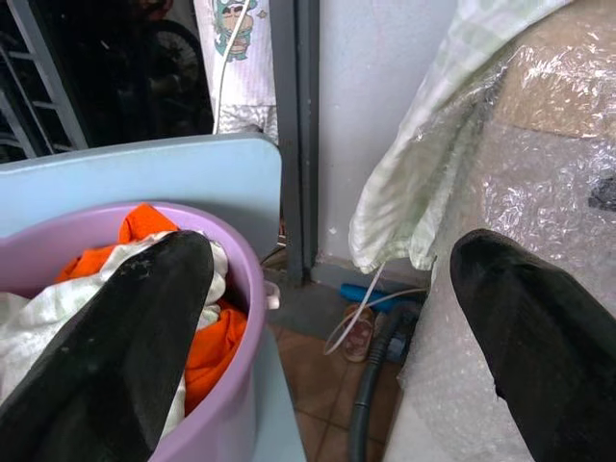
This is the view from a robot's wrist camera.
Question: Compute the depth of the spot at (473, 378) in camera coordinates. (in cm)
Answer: 28.4 cm

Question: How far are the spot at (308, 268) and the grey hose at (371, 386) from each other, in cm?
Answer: 33.0 cm

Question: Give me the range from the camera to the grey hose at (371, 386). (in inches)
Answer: 34.2 in

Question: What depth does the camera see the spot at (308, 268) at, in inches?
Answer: 40.7 in

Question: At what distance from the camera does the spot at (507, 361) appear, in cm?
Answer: 7.9 cm

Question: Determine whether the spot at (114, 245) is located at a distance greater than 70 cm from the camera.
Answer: no

